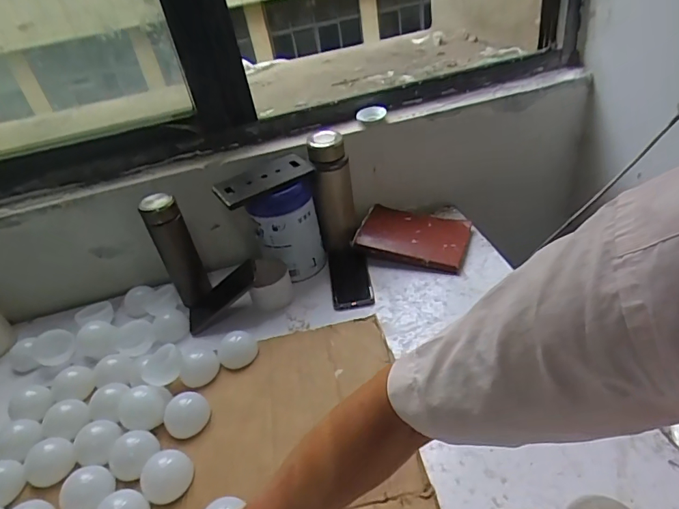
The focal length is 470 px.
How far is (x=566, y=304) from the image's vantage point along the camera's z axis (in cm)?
25.1

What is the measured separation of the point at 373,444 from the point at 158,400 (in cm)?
44.0

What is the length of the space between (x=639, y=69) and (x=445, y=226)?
1.793 feet

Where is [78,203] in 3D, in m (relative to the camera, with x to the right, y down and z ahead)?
(-0.486, -0.095, 0.869)

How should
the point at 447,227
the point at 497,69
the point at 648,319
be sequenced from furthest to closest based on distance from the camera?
the point at 497,69 > the point at 447,227 > the point at 648,319

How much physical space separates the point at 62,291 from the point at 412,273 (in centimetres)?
72.6

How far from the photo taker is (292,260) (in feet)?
2.946

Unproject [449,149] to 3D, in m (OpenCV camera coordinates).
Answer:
(0.247, -0.235, 1.042)

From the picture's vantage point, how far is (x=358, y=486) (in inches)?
15.89

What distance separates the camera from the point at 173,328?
2.775 feet

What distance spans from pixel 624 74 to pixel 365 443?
100.9 centimetres

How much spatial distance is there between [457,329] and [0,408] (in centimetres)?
78.9

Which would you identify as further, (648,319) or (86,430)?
(86,430)

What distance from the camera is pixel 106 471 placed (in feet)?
2.090

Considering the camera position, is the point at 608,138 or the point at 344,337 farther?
the point at 608,138

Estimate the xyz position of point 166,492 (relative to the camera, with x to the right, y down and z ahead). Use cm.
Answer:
(-22.5, 31.1, 60.6)

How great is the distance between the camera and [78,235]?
0.910m

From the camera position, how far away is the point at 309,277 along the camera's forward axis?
93.0 centimetres

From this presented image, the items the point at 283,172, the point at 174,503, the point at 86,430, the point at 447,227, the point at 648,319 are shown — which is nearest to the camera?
the point at 648,319

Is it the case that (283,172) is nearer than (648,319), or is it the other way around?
(648,319)

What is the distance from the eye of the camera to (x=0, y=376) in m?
0.830

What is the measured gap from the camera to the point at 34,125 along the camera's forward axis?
4.628 ft

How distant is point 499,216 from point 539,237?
13.7 centimetres
